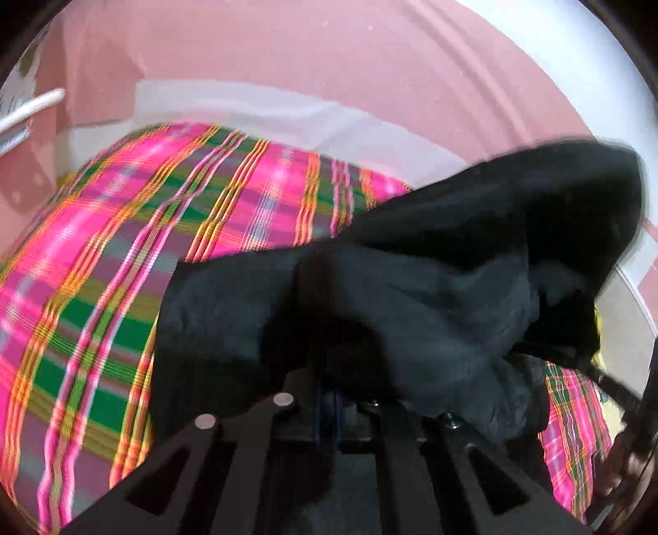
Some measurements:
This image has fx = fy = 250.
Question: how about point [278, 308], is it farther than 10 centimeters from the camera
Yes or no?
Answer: Yes.

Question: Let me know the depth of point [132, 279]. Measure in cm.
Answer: 21.5 centimeters.

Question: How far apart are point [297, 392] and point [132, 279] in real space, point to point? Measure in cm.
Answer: 24.2 centimeters.

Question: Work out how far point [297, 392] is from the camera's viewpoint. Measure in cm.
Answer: 8.3 centimeters.

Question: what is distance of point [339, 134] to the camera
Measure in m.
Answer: 0.571 meters.

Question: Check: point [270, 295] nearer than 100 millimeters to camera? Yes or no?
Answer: No.

